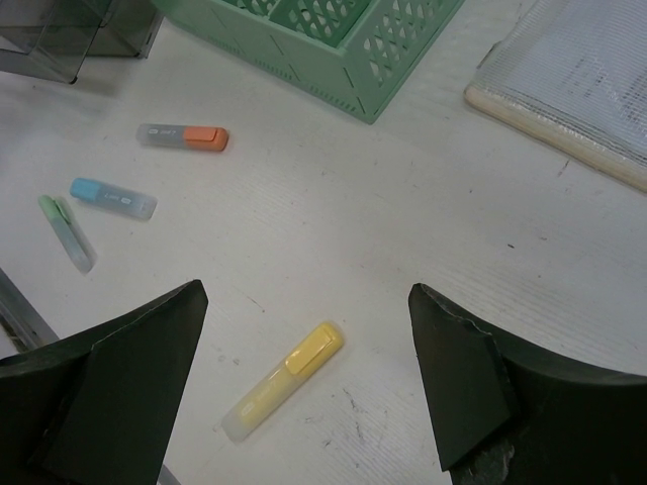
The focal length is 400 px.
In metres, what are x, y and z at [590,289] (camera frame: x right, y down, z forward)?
(0.177, 0.027, 0.260)

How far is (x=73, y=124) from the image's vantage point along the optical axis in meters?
0.51

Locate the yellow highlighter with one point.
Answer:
[283,381]

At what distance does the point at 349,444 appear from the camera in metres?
0.29

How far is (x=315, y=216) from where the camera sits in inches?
13.63

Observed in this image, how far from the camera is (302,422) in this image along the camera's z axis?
30.2 centimetres

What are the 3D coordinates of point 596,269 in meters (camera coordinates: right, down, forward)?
(0.182, 0.014, 0.261)

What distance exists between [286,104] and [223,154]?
8.1 cm

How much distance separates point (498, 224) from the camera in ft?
0.95

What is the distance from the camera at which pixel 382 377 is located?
29.0cm

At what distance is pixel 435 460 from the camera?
0.866 ft

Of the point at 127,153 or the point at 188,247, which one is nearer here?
the point at 188,247

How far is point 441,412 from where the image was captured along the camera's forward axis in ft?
0.37

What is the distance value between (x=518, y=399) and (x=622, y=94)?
313 mm

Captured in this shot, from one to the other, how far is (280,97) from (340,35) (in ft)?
0.27

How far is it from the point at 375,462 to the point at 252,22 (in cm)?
35.2

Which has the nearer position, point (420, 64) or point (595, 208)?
point (595, 208)

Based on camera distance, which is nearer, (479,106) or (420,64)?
(479,106)
